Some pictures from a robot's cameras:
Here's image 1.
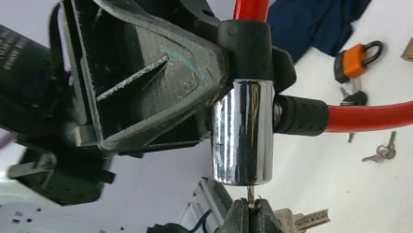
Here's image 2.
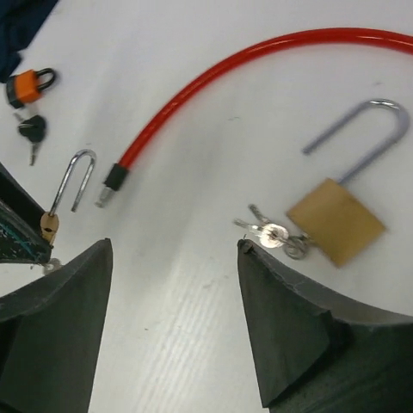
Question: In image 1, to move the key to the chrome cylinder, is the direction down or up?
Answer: up

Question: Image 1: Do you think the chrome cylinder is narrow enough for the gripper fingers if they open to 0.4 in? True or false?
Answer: false

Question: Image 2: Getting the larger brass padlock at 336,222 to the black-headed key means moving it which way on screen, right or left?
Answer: left

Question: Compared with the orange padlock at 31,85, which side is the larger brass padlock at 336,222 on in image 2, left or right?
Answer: right

